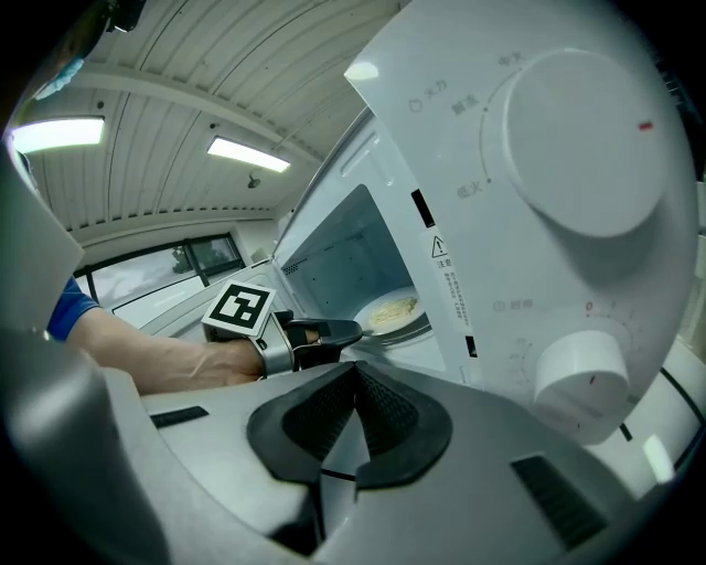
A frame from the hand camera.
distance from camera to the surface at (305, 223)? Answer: Approximately 18 cm.
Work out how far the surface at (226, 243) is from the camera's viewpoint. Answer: I'd say 273 cm.
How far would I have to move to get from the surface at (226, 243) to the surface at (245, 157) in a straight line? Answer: Roughly 198 cm in a straight line.
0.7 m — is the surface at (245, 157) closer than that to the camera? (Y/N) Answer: N
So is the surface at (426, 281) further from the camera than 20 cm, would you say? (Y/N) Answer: N
